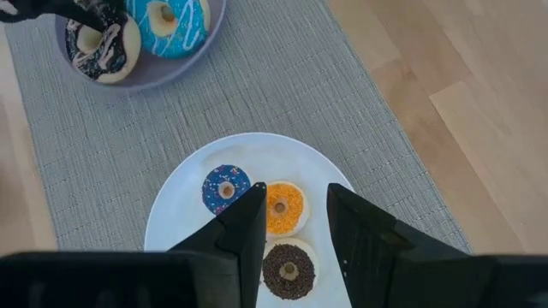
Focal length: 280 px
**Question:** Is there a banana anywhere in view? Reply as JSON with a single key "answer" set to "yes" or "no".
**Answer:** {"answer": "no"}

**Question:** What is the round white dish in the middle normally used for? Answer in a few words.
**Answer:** serving food

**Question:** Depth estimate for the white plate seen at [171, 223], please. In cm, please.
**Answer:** 26.0 centimetres

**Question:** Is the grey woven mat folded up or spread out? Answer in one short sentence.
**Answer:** The grey mat is spread out flat.

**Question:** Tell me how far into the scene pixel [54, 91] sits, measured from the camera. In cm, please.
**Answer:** 31.8 centimetres

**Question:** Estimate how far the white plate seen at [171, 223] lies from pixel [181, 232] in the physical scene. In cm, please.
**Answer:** 1.3 centimetres

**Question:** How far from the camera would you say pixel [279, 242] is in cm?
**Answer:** 22.8 centimetres

